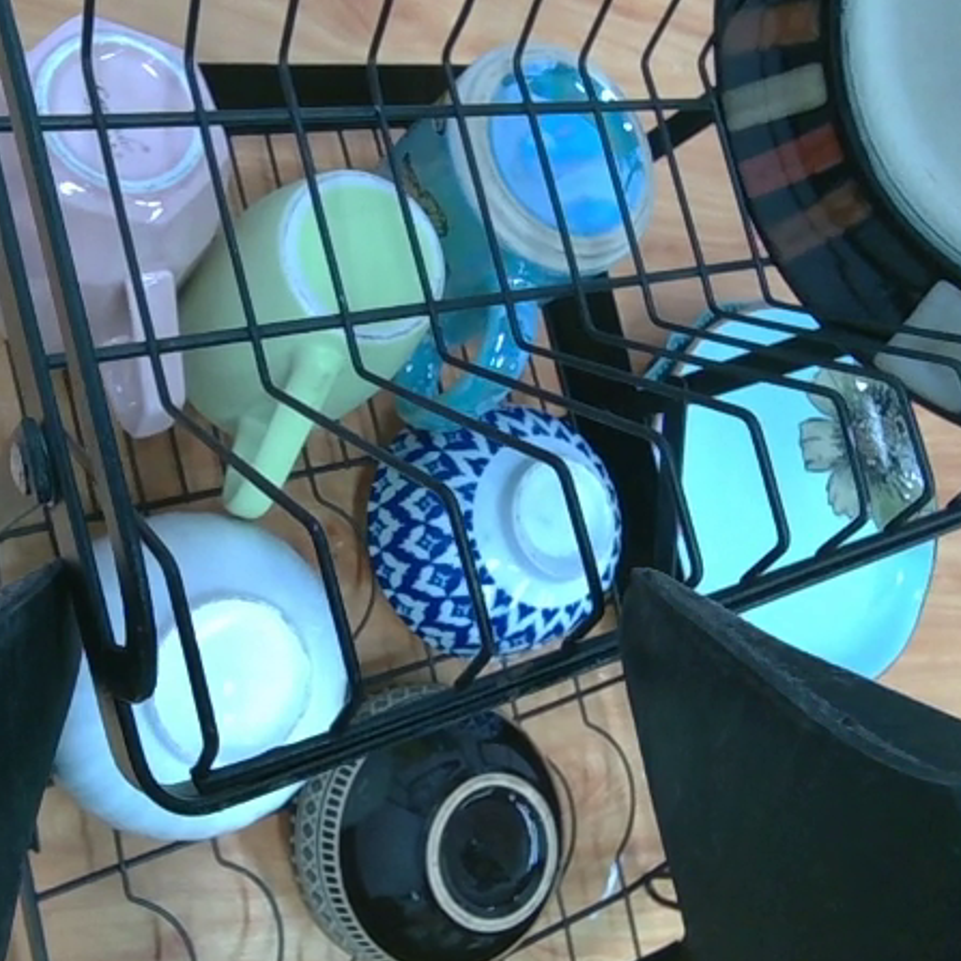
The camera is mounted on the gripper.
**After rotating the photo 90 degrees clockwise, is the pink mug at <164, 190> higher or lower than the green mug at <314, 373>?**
Higher.

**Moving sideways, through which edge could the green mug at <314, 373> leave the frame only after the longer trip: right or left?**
Right.

